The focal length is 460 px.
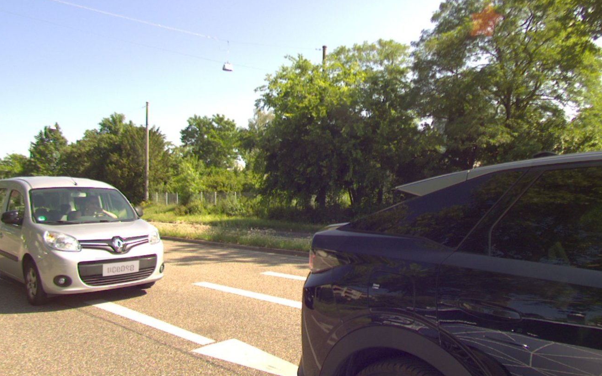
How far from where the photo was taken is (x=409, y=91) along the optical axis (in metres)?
19.9

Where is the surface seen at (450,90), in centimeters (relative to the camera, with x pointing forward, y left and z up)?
(1782, -581, 370)

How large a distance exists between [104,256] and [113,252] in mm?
207

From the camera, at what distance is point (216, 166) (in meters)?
60.9

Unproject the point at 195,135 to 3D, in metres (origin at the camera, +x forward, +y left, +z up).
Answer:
(62.69, 14.22, 6.87)

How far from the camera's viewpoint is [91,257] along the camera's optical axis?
6126 mm

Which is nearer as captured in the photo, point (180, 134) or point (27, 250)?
point (27, 250)

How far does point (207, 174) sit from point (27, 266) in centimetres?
5047

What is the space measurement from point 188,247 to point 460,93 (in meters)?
11.7

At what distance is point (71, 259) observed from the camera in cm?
602

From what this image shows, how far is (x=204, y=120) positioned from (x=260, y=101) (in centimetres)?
3787

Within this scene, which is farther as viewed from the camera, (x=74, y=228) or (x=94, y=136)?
(x=94, y=136)

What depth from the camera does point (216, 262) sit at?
1031 cm

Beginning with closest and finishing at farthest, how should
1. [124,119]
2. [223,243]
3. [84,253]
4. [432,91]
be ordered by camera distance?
1. [84,253]
2. [223,243]
3. [432,91]
4. [124,119]

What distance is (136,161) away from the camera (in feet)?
162

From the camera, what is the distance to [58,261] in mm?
5949

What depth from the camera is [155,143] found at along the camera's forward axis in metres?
51.6

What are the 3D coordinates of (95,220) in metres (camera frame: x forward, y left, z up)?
(7.01, 3.10, -0.48)

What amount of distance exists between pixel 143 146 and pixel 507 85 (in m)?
40.1

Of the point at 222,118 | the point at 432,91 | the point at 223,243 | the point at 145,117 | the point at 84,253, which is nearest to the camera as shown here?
the point at 84,253

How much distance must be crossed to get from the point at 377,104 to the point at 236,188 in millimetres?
32711

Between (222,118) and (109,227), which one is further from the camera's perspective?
(222,118)

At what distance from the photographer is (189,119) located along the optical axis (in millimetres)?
64143
